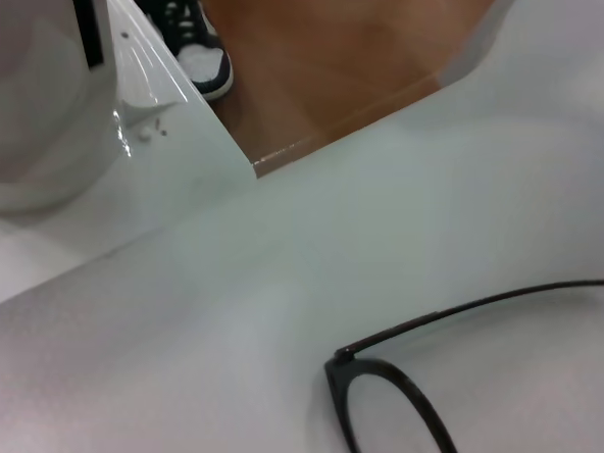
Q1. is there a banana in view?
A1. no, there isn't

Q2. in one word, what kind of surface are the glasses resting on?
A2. table

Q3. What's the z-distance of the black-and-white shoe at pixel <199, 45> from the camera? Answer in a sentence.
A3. In this image, the depth of the black-and-white shoe at pixel <199, 45> is roughly 36.1 inches.

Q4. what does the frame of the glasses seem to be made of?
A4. it looks like black plastic.

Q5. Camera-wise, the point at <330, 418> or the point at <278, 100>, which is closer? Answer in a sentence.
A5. The nearer to the camera, of the point at <330, 418> and the point at <278, 100>, is the point at <330, 418>.

